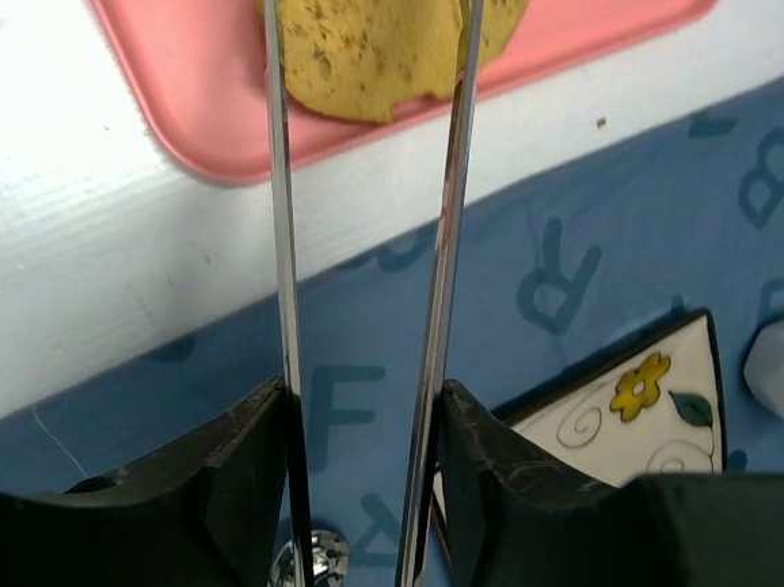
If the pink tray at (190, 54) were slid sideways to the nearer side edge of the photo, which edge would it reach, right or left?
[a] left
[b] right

[a] left

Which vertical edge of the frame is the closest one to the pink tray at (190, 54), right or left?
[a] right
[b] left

[b] left

